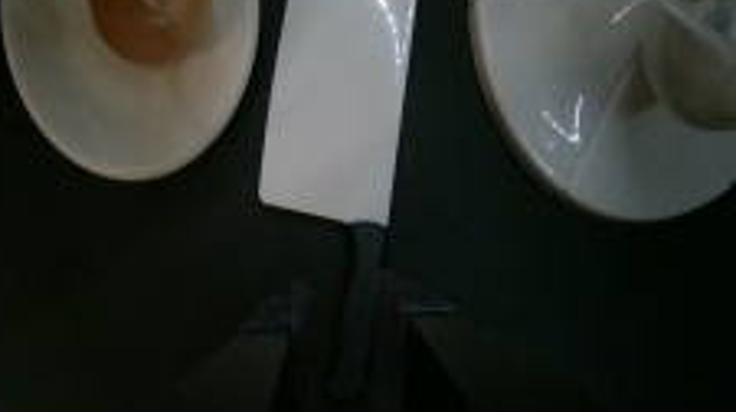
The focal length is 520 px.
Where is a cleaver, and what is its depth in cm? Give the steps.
Pixel: (345, 47)
Opposite edges: (269, 123), (395, 139)
Span in pixels = √((395 - 269)² + (139 - 123)²) = 127 px
Actual span ≈ 5.2 cm
Depth = focal length × actual span / span in pixels = 520 × 5.2 / 127 = 21.3 cm
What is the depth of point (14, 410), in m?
0.213
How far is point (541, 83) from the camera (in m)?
0.203
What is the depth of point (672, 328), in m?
0.215
